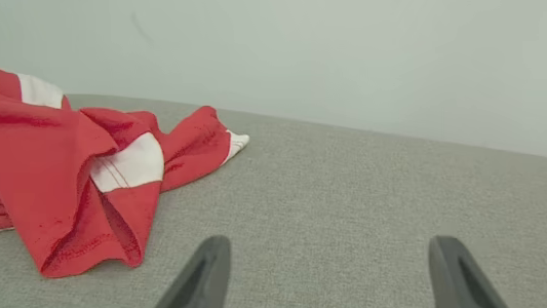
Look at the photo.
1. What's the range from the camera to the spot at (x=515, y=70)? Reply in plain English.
That's 0.582 meters.
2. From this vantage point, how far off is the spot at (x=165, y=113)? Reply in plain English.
It's about 0.479 meters away.
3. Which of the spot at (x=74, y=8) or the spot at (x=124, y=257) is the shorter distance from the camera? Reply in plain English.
The spot at (x=124, y=257).
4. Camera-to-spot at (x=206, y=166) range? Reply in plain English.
The depth is 0.368 meters.
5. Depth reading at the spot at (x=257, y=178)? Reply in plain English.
0.366 meters or so.
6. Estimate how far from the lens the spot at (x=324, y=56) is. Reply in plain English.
Around 0.610 meters.
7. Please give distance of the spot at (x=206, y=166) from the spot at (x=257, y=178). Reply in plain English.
Approximately 0.037 meters.
